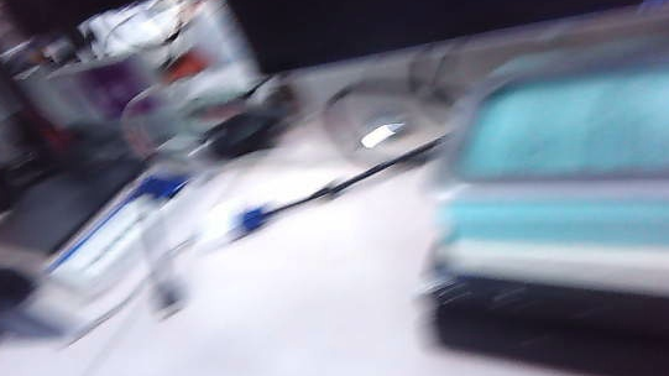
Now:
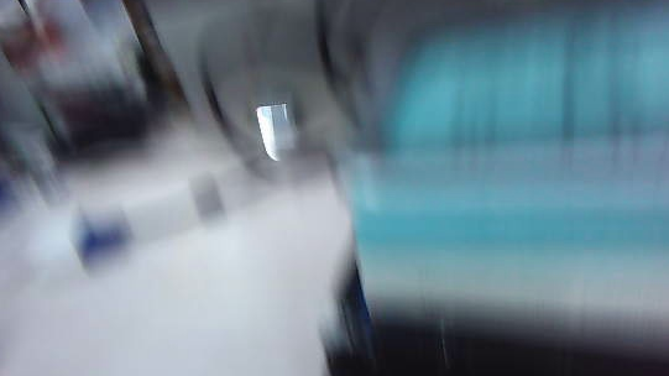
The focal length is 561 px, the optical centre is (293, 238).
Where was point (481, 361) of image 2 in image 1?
[529, 310]
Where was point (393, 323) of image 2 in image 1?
[468, 283]
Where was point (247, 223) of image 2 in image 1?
[359, 203]
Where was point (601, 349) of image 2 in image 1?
[614, 302]
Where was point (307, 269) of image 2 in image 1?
[406, 241]
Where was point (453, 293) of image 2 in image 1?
[510, 263]
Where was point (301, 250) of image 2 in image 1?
[401, 226]
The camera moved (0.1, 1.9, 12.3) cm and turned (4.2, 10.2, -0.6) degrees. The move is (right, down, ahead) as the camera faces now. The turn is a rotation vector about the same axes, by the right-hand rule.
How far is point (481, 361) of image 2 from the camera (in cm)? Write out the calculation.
Match in image 1: (529, 310)
Lens distortion: small
Corrected for the turn = (529, 310) rotated by (-4.2, -10.2, 0.6) degrees = (420, 349)
Disparity in x = 420 - 481 = -61 px
Pixels from centre = 420 - 293 = 127 px
Depth = (focal length * move right - pixels from centre * move ahead) / disparity = (561 * 0.1 - 127 * 12.3) / (-61) = (56.1 - 1562.1) / (-61) = -1506 / (-61) = 24.7 cm
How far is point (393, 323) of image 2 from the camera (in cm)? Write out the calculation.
Match in image 1: (468, 283)
Lens distortion: small
Corrected for the turn = (468, 283) rotated by (-4.2, -10.2, 0.6) degrees = (363, 324)
Disparity in x = 363 - 393 = -30 px
Pixels from centre = 363 - 293 = 70 px
Depth = (focal length * move right - pixels from centre * move ahead) / disparity = (561 * 0.1 - 70 * 12.3) / (-30) = (56.1 - 861) / (-30) = -804.9 / (-30) = 26.8 cm
